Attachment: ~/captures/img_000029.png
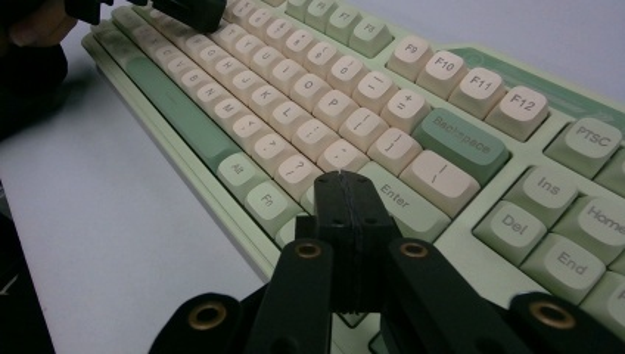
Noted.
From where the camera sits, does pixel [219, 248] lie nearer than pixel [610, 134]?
No.

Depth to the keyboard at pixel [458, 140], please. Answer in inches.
Approx. 5.1 inches.

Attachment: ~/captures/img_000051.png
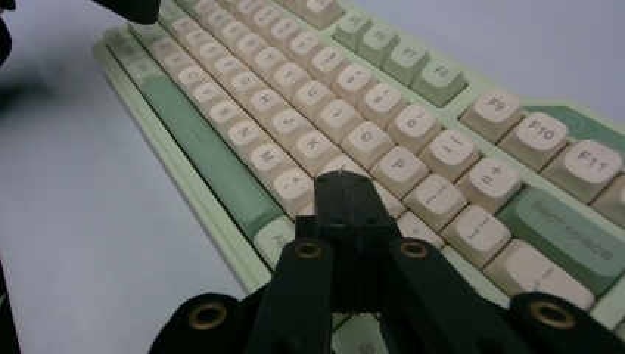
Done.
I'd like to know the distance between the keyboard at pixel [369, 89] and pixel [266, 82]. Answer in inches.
Approx. 2.3 inches.

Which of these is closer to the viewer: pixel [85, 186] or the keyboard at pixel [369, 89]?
The keyboard at pixel [369, 89].

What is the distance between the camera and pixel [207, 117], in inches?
Approx. 6.5 inches.

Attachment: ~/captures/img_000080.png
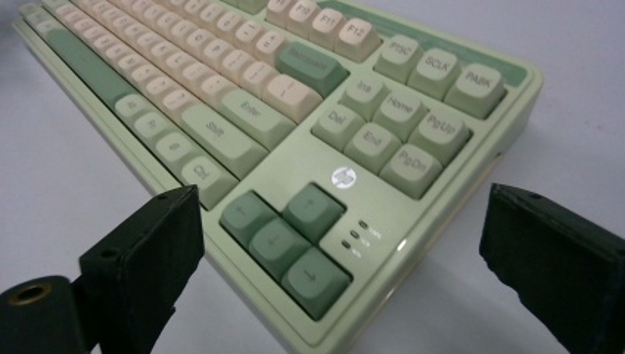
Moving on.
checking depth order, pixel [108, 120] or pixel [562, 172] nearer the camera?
Pixel [562, 172].

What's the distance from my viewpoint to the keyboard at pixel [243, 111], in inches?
Approx. 6.1 inches.

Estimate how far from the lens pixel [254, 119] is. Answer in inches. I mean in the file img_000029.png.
Approx. 6.4 inches.

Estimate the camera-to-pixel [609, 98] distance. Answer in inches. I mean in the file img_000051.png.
Approx. 6.7 inches.

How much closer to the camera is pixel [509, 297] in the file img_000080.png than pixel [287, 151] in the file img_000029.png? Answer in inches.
1.2 inches.

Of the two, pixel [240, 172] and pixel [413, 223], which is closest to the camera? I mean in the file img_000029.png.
Pixel [413, 223].

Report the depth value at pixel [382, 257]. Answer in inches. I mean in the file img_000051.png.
Approx. 2.9 inches.

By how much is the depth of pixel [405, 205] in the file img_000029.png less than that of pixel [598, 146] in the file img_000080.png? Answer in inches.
0.9 inches.

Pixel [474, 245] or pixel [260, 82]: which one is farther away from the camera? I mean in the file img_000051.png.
Pixel [260, 82].

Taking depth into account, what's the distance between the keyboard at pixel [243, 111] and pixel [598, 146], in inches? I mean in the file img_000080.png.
Approx. 6.6 inches.

